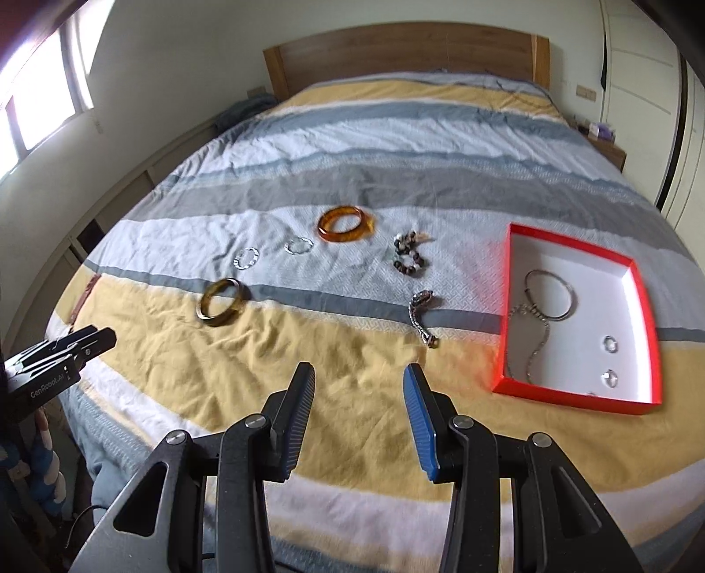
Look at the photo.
<question>What's the range from the camera to the red box seen at 573,395?</question>
<answer>16.5 cm</answer>
<question>The surface at 465,519 and the surface at 195,99: which of them is farther from the lens?</question>
<answer>the surface at 195,99</answer>
<question>Based on this photo, what's the distance between the surface at 550,401 and the red box seen at 573,395?</question>
<answer>2.4 cm</answer>
